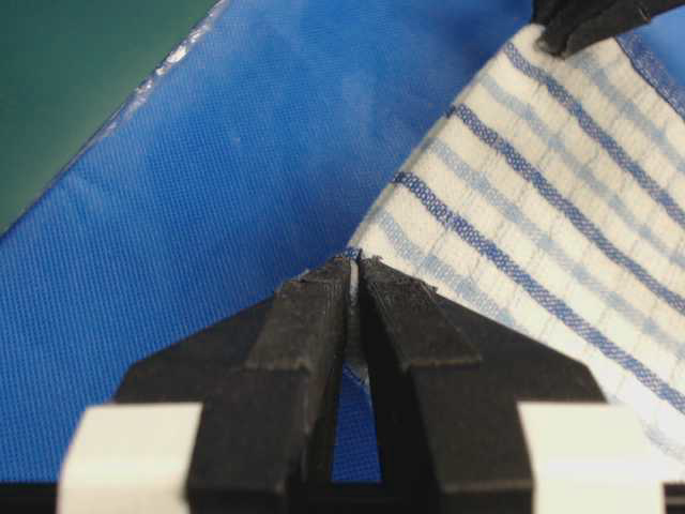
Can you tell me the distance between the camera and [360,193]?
216 mm

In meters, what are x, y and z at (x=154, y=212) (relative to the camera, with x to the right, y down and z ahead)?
(-0.056, -0.013, 0.216)

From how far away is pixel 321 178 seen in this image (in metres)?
0.218

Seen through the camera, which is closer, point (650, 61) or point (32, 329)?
point (32, 329)

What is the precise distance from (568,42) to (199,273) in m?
0.138

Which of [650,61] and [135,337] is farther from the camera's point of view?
[650,61]

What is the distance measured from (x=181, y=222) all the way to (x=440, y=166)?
8.2cm

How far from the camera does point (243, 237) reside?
211 millimetres

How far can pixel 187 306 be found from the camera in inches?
8.02

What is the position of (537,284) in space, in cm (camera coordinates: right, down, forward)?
(6.3, 1.0, 20.6)

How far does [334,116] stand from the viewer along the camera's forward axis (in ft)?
0.743

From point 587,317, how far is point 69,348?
15.4cm

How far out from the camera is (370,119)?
0.743 feet

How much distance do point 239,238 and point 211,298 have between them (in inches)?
0.81

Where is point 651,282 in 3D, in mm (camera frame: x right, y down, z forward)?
(103, 9, 218)

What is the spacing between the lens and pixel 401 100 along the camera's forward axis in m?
0.230

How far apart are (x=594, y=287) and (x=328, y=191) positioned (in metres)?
0.088

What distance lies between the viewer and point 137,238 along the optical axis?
212mm

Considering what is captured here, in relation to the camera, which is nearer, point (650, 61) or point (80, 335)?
point (80, 335)

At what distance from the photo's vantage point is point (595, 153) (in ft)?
0.747

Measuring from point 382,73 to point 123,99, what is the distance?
88 mm
